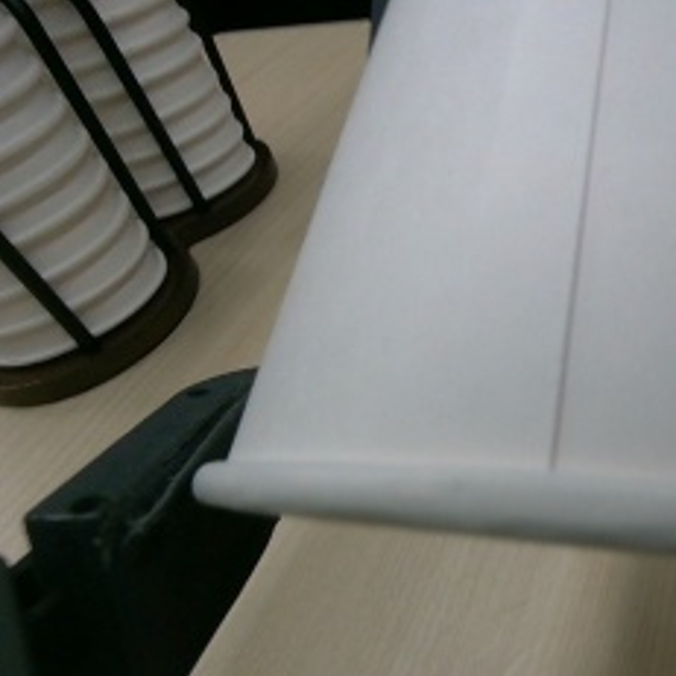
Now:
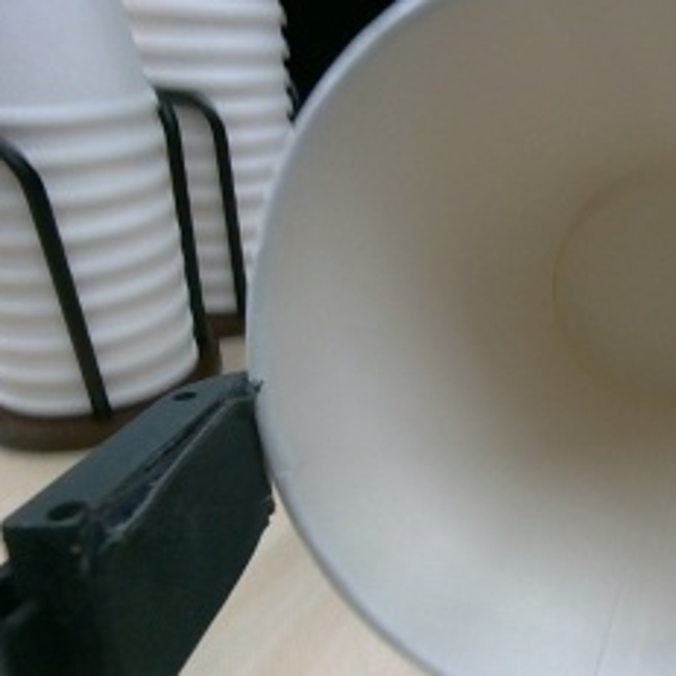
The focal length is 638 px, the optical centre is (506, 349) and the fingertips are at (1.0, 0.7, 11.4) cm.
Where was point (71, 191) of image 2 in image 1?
out of view
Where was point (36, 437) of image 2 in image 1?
[38, 387]
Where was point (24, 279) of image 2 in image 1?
out of view
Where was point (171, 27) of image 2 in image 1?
out of view
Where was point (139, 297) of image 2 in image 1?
[71, 218]
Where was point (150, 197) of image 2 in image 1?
[35, 104]
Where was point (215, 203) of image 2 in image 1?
[120, 97]
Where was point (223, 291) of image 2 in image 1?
[171, 192]
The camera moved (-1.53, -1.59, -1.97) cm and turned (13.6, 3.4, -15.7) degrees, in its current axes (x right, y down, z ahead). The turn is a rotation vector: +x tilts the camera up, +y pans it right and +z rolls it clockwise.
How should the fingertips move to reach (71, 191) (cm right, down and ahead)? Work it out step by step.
Same point in image 1: out of view, so can't triangulate
Estimated depth ≈ 22.0 cm
Right of the camera ≈ -15.2 cm
Down from the camera ≈ -5.5 cm
Offset = (right, down, depth) - fingertips = (-15.2, -5.5, 22.0) - (1.0, 0.7, 11.4) = (-16.2, -6.2, 10.6) cm
Between the fingers? no
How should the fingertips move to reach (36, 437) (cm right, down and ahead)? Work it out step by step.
Same point in image 1: (38, 387)
Lens distortion: small
With the camera's turn undone = (38, 387) rotated by (-13.6, -3.4, 15.7) degrees = (-46, 402)
Disparity in x = -46 - 36 = -82 px
Pixels from centre = -46 - 506 = -552 px
Depth = (focal length · move right - pixels from centre · move ahead) / disparity = (638 · (-1.53) - (-552) · (-1.97)) / (-82) = (-976.14 - 1087.44) / (-82) = -2063.58 / (-82) = 25.2 cm
Right of the camera ≈ -18.8 cm
Down from the camera ≈ 3.5 cm
Offset = (right, down, depth) - fingertips = (-18.8, 3.5, 25.2) - (1.0, 0.7, 11.4) = (-19.8, 2.8, 13.8) cm
Between the fingers? no
